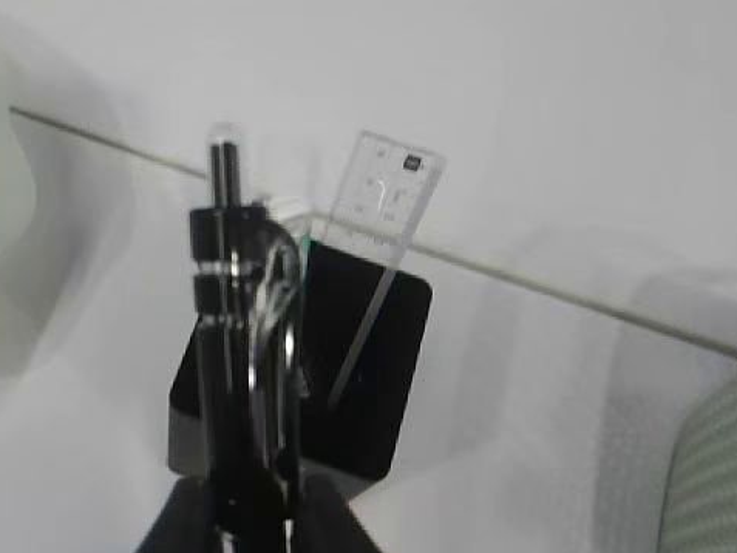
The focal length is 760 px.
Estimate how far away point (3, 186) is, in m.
0.330
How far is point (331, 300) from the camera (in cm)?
27.4
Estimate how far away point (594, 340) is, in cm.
37.3
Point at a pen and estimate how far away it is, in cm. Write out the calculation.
Pixel: (240, 340)
Opposite edges: (203, 438), (299, 437)
Span in the image = sqrt((299 - 203)**2 + (438 - 437)**2) = 96 px
Real span ~ 1.4 cm
Distance = focal length * real span / span in the image = 760 * 1.4 / 96 = 11.1 cm
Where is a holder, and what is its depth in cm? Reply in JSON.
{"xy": [377, 362], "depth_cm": 26.2}
